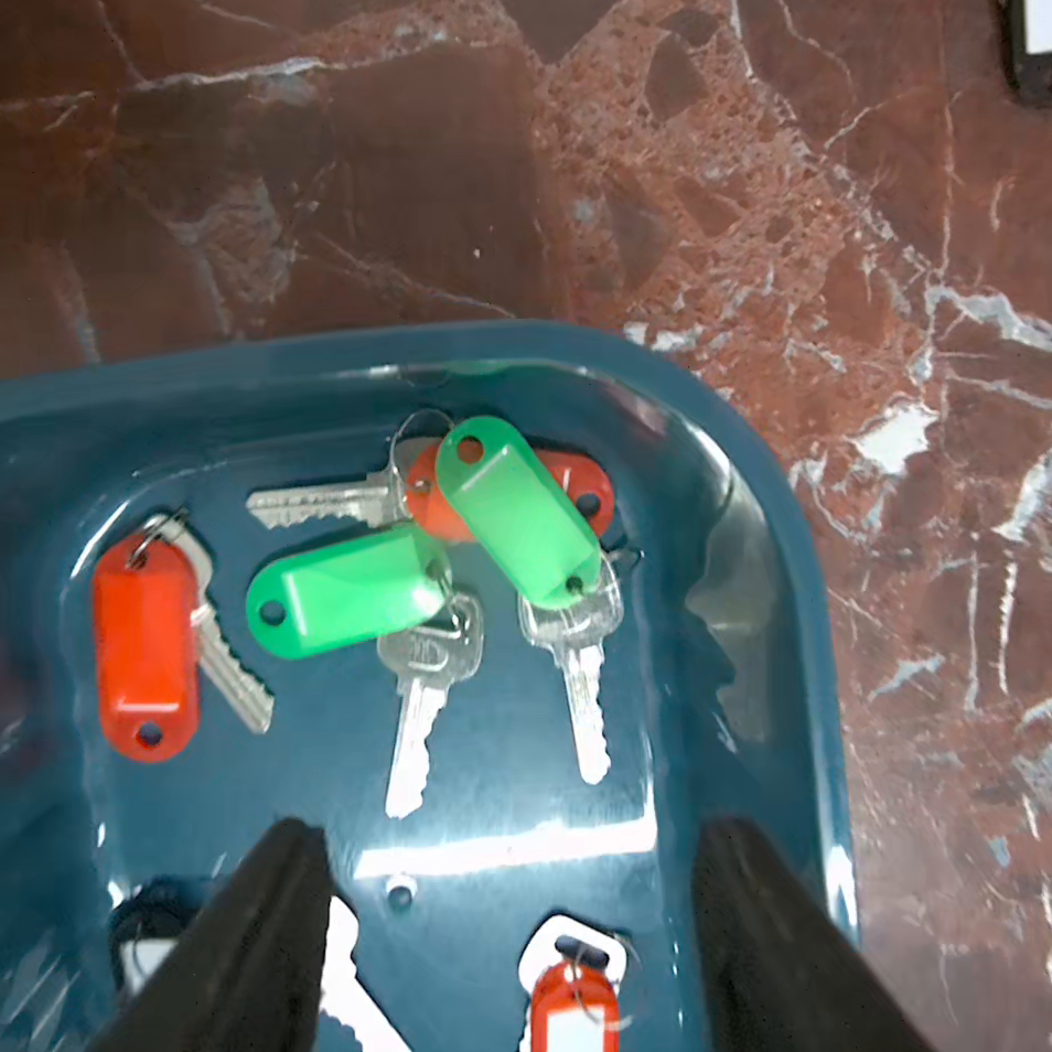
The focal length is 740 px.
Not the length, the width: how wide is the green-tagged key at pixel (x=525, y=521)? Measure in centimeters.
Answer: ~2.2 centimeters
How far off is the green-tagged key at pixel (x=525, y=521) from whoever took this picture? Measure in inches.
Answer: ~6.7 inches
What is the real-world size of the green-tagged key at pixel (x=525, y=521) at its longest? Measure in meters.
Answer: ~0.047 meters
